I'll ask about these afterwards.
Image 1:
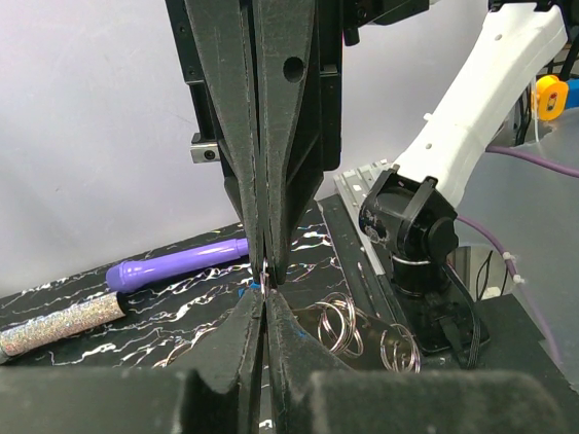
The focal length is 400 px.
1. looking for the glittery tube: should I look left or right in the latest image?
left
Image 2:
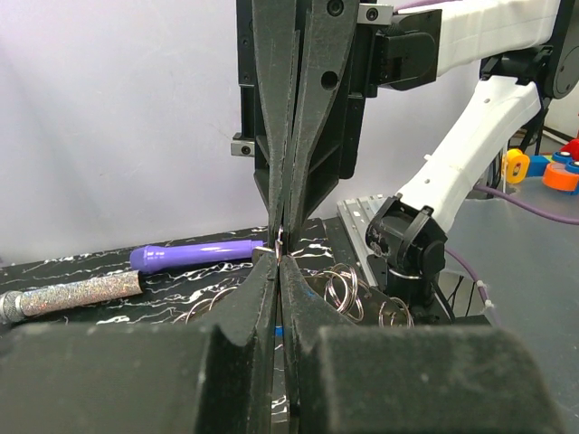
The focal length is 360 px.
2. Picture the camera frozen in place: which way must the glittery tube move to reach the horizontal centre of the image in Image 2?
right
